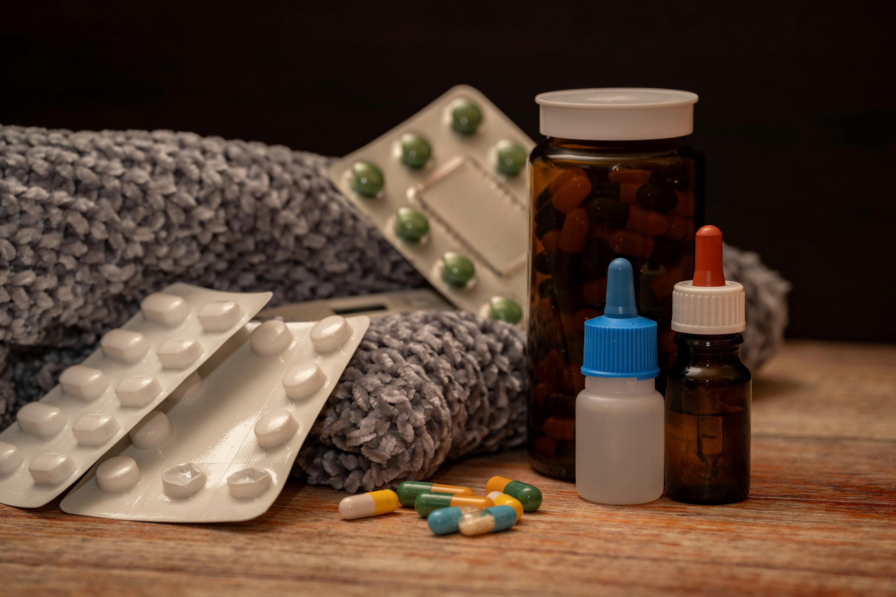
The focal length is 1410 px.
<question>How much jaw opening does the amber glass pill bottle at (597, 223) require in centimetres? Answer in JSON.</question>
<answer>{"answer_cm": 5}</answer>
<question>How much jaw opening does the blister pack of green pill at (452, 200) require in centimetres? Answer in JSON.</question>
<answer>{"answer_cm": 7}</answer>
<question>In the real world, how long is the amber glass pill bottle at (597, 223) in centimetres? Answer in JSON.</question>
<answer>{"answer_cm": 12}</answer>
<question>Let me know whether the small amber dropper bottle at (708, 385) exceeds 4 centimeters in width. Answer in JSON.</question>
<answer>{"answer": false}</answer>
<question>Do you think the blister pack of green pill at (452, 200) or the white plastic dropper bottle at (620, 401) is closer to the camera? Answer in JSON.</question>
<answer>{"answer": "white plastic dropper bottle"}</answer>
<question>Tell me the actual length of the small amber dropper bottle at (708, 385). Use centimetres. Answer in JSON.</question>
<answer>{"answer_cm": 8}</answer>
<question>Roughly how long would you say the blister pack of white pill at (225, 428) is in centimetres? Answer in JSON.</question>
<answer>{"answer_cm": 10}</answer>
